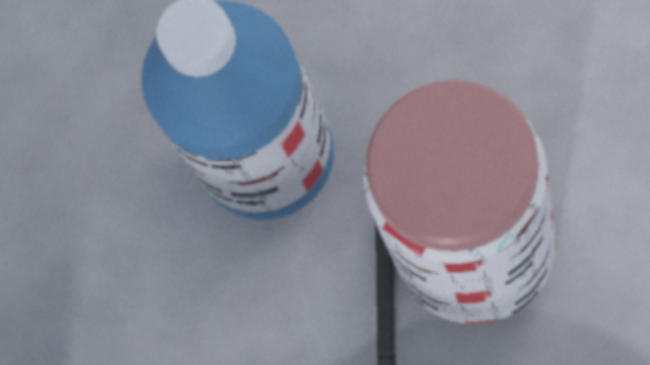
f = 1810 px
**Checking: how far is the pencil located at (x=385, y=309) from my camera right now?
[A] 59 inches
[B] 34 inches**
B

**The jar located at (x=461, y=201): more than 20 inches from the lens or not?
[A] No
[B] Yes**
B

**What's the range from the camera to the surface at (x=511, y=247)?
[A] 61 inches
[B] 7 inches
[C] 14 inches
[D] 29 inches**
D

**At what distance from the camera does the bottle located at (x=238, y=107) appear?
[A] 64 inches
[B] 30 inches
[C] 290 inches
[D] 136 inches**
B

**Guess how far the surface at (x=215, y=165) is from the lens.
[A] 64 inches
[B] 130 inches
[C] 32 inches**
C

**Check whether the distance from the camera to the surface at (x=385, y=265) is below 27 inches.
[A] Yes
[B] No**
B

**How far back from the lens is the surface at (x=172, y=359)?
[A] 34 inches
[B] 62 inches
[C] 201 inches
[D] 112 inches**
A

**Along the viewing direction, how far away is the surface at (x=147, y=60)?
[A] 22 inches
[B] 31 inches**
B

